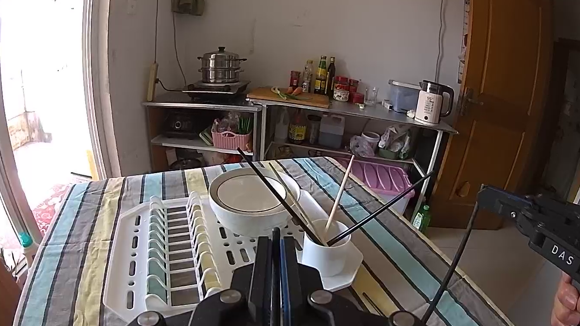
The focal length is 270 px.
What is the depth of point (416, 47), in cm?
147.0
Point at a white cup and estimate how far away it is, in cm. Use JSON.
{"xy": [327, 260], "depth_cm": 35.5}
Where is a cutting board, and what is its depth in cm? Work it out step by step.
Location: (317, 100)
Endpoints: (250, 91), (329, 102)
Span in pixels = √((329 − 250)² + (102 − 91)²) = 80 px
Actual span ≈ 44.7 cm
Distance from the camera = focal length × actual span / span in pixels = 270 × 44.7 / 80 = 150.9 cm
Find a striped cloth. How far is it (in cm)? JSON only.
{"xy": [66, 273], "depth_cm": 31.0}
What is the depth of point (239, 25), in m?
1.61
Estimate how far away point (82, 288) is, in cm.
29.6
